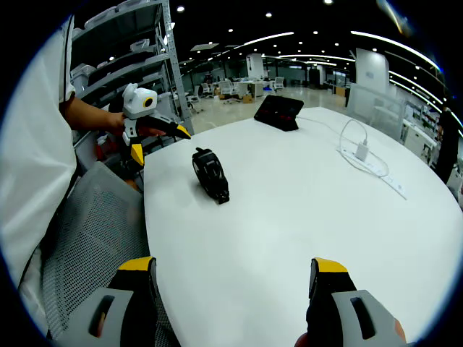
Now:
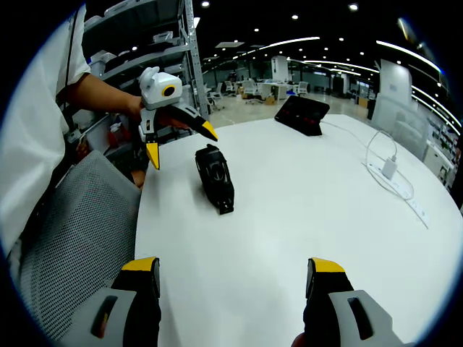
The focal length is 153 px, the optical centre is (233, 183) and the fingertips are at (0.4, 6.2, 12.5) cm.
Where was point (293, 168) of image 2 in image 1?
[275, 161]
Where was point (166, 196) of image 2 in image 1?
[168, 197]
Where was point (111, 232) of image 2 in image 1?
[123, 234]
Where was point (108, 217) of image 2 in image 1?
[117, 222]
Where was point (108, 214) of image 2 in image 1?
[117, 218]
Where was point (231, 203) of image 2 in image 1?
[227, 193]
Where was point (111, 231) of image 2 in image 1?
[122, 234]
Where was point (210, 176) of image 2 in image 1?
[208, 173]
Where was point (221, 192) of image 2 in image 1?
[217, 186]
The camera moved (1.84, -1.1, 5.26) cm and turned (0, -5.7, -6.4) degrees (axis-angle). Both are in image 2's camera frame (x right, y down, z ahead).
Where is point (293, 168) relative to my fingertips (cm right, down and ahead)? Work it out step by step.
Same point in image 1: (275, 161)
Lens distortion: small
Without the rotation = (275, 161) rotated by (0, 5.7, 6.4) degrees = (294, 166)
Disparity in y = 166 - 168 = -2 px, too small to triangulate
Estimated depth: about 32.9 cm
Right of the camera: about 13.6 cm
Down from the camera: about -3.3 cm
Offset = (right, down, depth) - fingertips = (13.6, -3.3, 32.9) - (0.4, 6.2, 12.5) = (13.2, -9.5, 20.4) cm
Would the fingertips close on that exact spot? no
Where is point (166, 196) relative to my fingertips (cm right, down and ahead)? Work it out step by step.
Same point in image 1: (168, 197)
Lens distortion: small
Without the rotation = (168, 197) rotated by (0, 5.7, 6.4) degrees = (184, 190)
Disparity in x = 184 - 166 = 18 px
Pixels from centre = 184 - 233 = -49 px
Depth = (focal length * move right - pixels from centre * move ahead) / disparity = (153 * 1.84 - (-49) * 5.26) / 18 = (281.52 - (-257.74)) / 18 = 539.26 / 18 = 30.0 cm
Right of the camera: about -14.3 cm
Down from the camera: about 2.9 cm
Offset = (right, down, depth) - fingertips = (-14.3, 2.9, 30.0) - (0.4, 6.2, 12.5) = (-14.7, -3.3, 17.5) cm
Would the fingertips close on that exact spot? no
